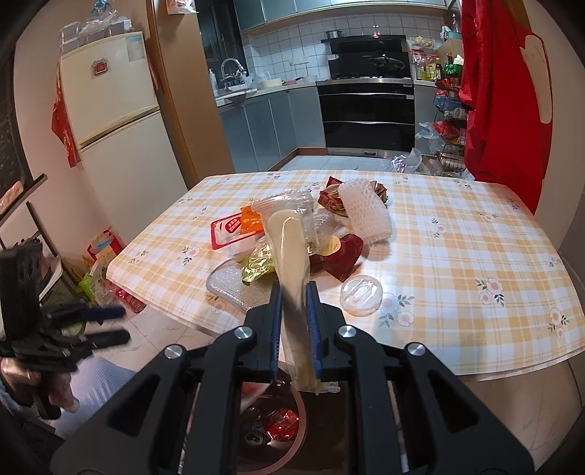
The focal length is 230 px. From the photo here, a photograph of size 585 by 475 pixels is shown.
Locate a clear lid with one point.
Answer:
(361,294)

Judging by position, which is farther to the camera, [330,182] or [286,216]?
[330,182]

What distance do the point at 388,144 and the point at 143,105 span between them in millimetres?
1989

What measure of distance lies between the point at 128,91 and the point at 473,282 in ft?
4.492

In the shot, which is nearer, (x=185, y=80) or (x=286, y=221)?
(x=286, y=221)

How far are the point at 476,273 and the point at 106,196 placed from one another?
1.278 m

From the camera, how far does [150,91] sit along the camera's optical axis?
0.779m

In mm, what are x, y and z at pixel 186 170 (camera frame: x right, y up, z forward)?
(-594, 356, 1119)

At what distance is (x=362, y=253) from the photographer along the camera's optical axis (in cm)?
39.7

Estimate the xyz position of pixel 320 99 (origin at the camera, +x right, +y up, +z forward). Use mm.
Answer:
(257, 1282, 1870)

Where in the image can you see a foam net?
(366, 212)

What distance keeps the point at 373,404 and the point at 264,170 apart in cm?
194.1

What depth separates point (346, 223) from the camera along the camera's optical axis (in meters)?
0.476

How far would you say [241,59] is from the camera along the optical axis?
2.137 m

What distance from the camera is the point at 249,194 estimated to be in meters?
0.675

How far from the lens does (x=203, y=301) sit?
37.0 cm

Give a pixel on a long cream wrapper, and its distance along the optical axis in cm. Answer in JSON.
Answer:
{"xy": [287, 241], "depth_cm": 12.7}

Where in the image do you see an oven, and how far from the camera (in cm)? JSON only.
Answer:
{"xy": [366, 110], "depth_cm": 175.9}

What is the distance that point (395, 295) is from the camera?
31.4cm

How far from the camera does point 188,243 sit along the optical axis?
1.716ft

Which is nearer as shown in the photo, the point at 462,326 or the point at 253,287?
the point at 462,326

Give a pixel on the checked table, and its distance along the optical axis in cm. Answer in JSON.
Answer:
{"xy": [457, 256], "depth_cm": 33.8}

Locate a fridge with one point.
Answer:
(113, 110)
